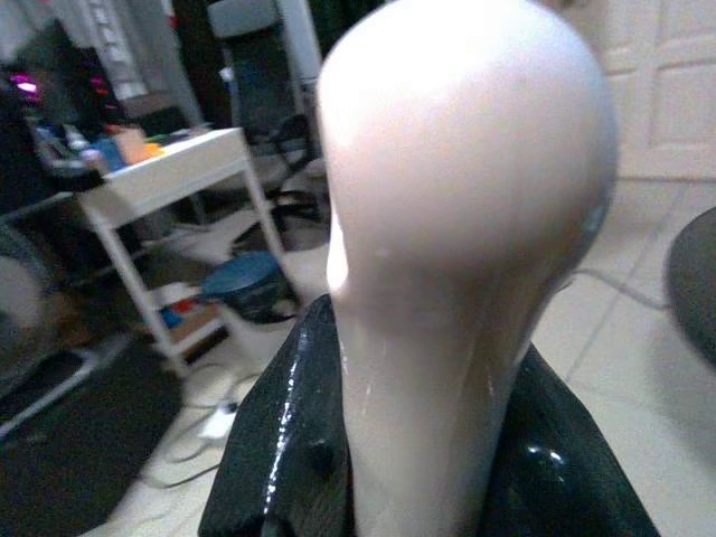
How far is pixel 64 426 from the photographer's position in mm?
911

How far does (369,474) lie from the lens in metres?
0.059

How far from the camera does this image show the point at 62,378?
0.950 m

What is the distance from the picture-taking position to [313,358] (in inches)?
2.50

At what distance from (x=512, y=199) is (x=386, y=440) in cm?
3.2

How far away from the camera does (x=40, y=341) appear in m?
0.939

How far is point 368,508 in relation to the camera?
0.062 metres

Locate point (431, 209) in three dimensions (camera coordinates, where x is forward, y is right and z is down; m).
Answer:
(0.049, 0.008, -0.006)

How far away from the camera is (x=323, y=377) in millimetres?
62

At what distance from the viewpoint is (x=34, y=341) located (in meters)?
0.921

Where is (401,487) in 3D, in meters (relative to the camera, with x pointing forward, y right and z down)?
(0.057, 0.005, 0.028)

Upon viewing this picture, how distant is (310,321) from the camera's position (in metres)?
0.071

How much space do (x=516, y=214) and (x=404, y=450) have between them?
3.1cm

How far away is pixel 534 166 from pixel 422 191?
12 millimetres

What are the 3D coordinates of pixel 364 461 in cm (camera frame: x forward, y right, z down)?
(5.8, 0.0, 2.5)
